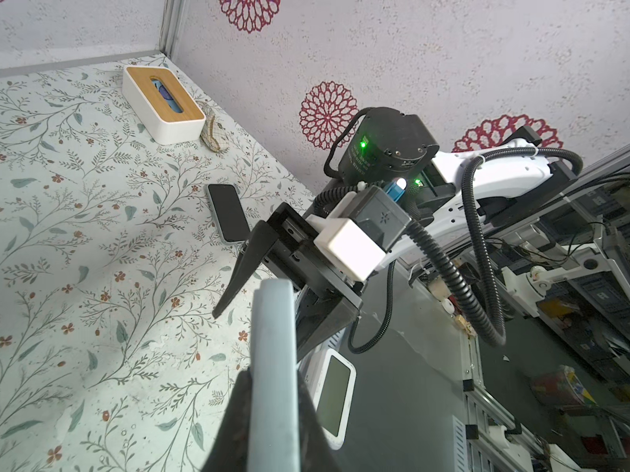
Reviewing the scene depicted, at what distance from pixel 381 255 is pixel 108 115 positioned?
0.656 m

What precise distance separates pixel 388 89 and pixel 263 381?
75.4 cm

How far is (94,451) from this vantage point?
0.907 ft

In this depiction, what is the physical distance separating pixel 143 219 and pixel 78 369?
246 mm

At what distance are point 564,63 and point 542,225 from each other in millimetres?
333

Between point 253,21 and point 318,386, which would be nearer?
point 318,386

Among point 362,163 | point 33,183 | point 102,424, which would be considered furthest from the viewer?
point 33,183

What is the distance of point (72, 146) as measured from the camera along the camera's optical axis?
0.430 metres

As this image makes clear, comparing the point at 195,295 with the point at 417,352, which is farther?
the point at 417,352

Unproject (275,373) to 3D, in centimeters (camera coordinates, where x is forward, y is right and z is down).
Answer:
(6.8, -1.1, 3.3)

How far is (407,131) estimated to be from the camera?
0.237m

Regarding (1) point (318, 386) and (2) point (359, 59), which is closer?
(1) point (318, 386)

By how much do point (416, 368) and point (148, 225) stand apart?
0.694 m

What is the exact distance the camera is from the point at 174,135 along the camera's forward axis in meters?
0.561

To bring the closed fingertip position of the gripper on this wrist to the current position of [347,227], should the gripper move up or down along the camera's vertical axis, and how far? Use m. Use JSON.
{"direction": "up", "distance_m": 0.055}

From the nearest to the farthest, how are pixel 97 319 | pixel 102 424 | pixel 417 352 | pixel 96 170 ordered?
pixel 102 424 → pixel 97 319 → pixel 96 170 → pixel 417 352

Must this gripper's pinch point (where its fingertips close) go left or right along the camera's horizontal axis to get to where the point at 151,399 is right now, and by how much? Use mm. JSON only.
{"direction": "left", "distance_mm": 209}

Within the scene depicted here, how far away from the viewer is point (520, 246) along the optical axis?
781 millimetres

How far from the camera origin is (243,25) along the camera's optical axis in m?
0.699

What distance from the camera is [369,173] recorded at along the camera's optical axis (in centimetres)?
23.7

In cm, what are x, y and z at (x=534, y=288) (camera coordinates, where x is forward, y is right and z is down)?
(129.2, 90.0, 20.5)

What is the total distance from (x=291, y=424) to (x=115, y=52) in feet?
3.111

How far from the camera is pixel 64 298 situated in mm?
322

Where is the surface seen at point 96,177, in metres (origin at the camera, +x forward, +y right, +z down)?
(0.432, -0.408, -0.103)

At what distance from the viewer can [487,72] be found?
0.630 m

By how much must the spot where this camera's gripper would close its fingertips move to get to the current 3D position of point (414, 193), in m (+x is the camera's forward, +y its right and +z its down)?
(0.214, 0.121, -0.093)

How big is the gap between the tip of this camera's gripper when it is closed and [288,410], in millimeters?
32
